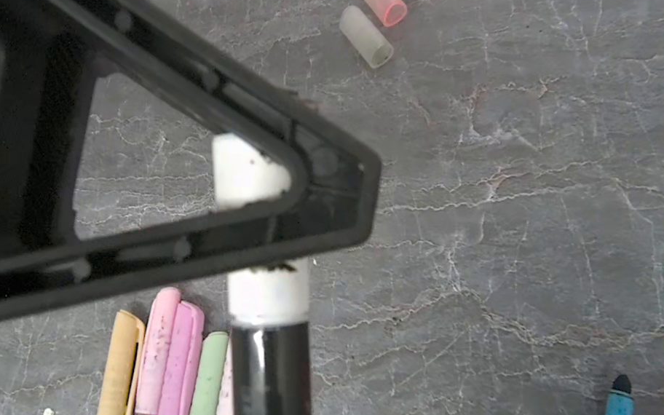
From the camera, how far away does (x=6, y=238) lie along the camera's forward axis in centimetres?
7.3

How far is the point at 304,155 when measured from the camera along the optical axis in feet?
0.279

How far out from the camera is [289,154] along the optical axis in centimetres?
8.3

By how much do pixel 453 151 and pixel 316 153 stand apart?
0.182 m

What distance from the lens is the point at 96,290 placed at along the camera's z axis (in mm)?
71

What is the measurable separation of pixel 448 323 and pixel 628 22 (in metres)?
0.165

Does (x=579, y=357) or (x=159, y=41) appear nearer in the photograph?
(x=159, y=41)

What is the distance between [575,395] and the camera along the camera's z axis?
20.5 centimetres

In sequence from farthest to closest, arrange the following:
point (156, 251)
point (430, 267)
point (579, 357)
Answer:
point (430, 267), point (579, 357), point (156, 251)

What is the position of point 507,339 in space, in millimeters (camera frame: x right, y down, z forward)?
(71, 52, 217)

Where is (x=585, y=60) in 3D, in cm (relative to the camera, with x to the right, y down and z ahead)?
(12.0, -6.6, 26.1)

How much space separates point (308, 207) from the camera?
8.5cm

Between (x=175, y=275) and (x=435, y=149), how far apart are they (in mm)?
201

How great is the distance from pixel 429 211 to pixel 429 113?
5.2cm

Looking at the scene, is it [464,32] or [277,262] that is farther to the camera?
[464,32]

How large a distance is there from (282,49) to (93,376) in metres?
0.209

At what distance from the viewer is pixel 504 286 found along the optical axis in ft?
0.741

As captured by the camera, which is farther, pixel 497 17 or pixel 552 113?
pixel 497 17

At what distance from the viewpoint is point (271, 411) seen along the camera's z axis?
3.24 inches

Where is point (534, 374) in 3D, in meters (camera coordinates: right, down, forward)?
(0.079, 0.063, 0.211)

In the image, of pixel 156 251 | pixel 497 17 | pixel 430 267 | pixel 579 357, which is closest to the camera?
pixel 156 251

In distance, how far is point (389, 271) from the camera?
23.9cm

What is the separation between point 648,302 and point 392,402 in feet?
0.350
